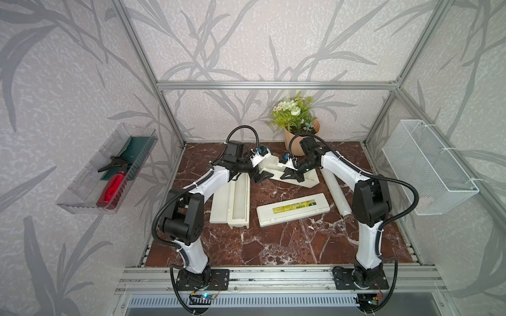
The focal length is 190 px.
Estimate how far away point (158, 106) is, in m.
1.019
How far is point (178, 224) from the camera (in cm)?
49.0
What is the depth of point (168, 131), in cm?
111.9
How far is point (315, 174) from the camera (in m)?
1.013
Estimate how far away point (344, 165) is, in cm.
61.8
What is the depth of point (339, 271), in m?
0.764
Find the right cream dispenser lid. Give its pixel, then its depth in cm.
(301, 207), 91.5 cm
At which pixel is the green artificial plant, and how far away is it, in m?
(297, 114), 0.938 m
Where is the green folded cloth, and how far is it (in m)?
(144, 144), 0.714 m
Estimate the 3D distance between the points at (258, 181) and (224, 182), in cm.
18.3
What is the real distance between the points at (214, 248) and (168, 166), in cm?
56.7
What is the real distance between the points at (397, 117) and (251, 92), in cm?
76.6
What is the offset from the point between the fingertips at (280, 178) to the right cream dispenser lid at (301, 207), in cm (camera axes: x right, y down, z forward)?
10.0, 14.2, 2.5
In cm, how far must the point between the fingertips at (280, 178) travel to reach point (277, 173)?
4.3
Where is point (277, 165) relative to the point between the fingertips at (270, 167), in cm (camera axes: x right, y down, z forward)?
2.7, -1.0, -7.9
